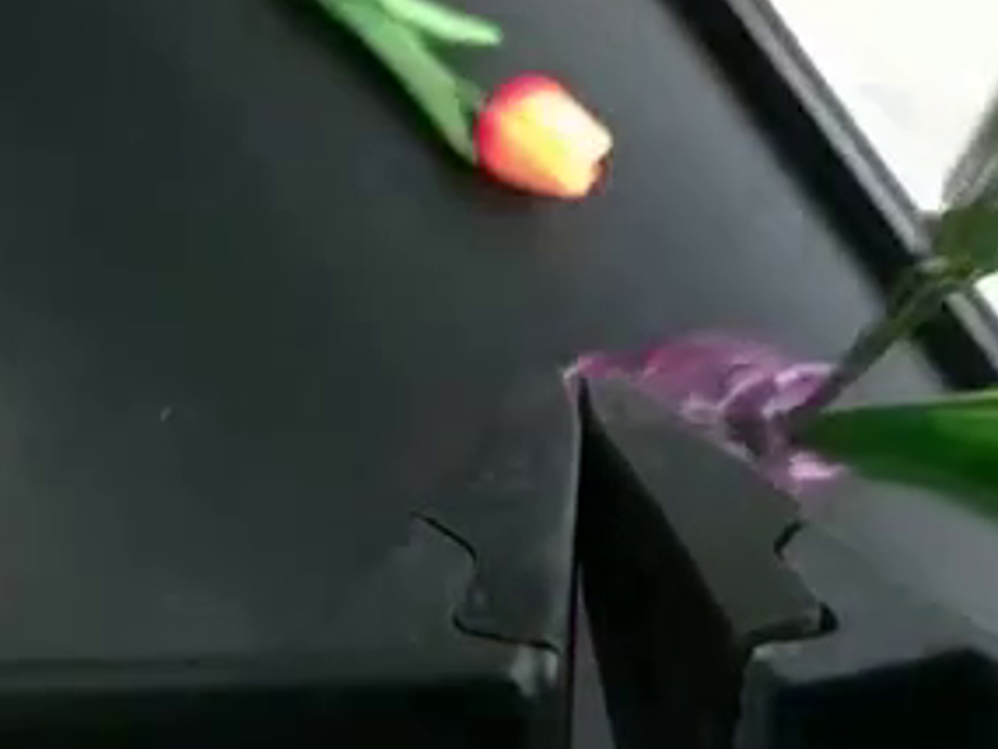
Query: how far away is the orange tulip from the camera in this shot
(a) 19.1 cm (b) 39.8 cm (c) 9.2 cm (d) 4.4 cm
Result: b
Query: I need the width of the orange tulip.
(a) 9.0 cm (b) 4.7 cm
Result: b
